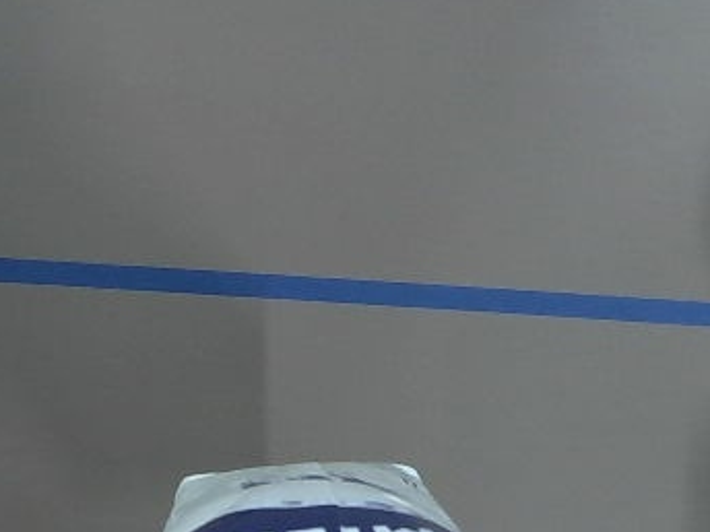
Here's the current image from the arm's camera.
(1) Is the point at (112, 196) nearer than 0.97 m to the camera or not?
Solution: yes
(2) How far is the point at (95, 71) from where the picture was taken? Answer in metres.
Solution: about 0.39 m
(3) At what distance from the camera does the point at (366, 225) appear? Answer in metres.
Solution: about 0.40 m
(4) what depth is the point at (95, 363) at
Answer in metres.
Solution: about 0.39 m
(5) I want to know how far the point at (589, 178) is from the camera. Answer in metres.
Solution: about 0.41 m
